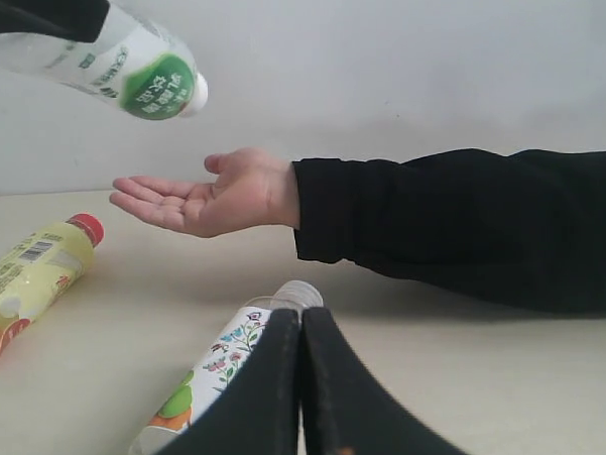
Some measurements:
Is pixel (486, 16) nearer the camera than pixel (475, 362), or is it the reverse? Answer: pixel (475, 362)
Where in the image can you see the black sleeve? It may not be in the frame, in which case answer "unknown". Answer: (458, 226)
